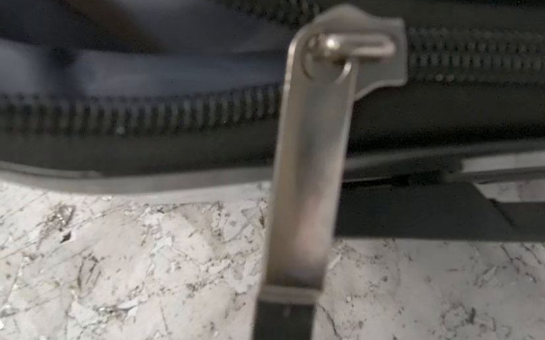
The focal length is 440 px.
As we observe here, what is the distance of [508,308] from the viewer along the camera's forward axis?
0.195 metres

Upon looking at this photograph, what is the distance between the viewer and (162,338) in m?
0.167

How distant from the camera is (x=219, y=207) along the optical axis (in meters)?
0.178

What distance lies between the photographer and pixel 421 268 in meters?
0.191

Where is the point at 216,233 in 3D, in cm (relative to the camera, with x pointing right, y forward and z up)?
(-2.2, 17.7, -2.3)

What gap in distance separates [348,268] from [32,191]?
12.7cm

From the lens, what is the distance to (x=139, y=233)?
17.1 cm

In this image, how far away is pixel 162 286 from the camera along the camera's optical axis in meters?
0.170

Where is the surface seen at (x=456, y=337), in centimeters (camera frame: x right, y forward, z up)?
(7.6, 18.9, -6.5)

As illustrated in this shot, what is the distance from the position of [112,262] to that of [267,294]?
11.0 centimetres

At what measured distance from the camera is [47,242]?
16.5cm

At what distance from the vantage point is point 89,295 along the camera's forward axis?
16.5 centimetres

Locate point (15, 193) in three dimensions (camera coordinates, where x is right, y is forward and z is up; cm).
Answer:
(-9.7, 16.5, -0.8)

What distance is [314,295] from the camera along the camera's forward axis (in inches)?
3.02
